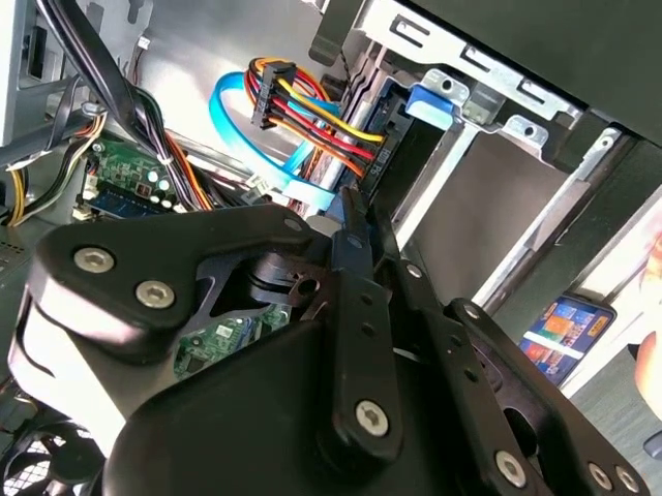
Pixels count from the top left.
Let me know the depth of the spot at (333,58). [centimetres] Depth: 12.7 centimetres.
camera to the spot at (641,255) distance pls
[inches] It's 14.1 inches away.
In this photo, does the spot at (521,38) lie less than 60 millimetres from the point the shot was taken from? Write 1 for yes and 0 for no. 0
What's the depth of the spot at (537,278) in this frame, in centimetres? Estimated at 16.0 centimetres.
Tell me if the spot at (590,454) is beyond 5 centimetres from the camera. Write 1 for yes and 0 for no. 1
